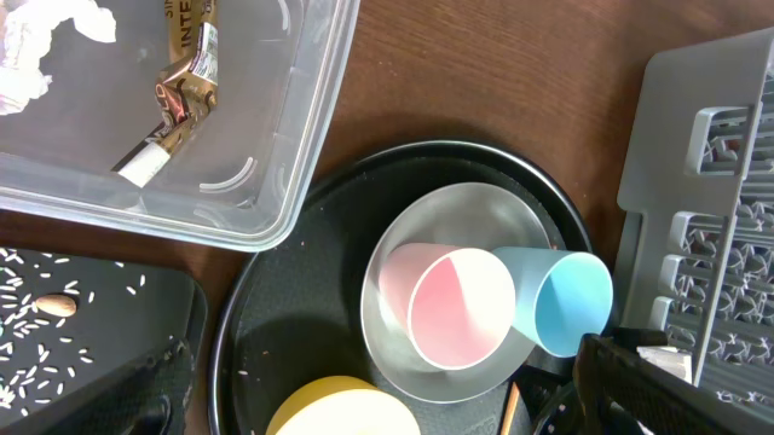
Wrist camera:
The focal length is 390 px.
### Based on the wrist camera, what up or down move of the end effector aligns it with the white tissue near (30,23)? Round it.
Up: 3 in

### In the wrist view, how should the gripper be shifted to sit in line with the yellow bowl near (340,406)? Round it.
Left: 1 in / down: 6 in

### How far to the side of the end effector does the white tissue near (30,23) lie? Round it.
Left: 7 in

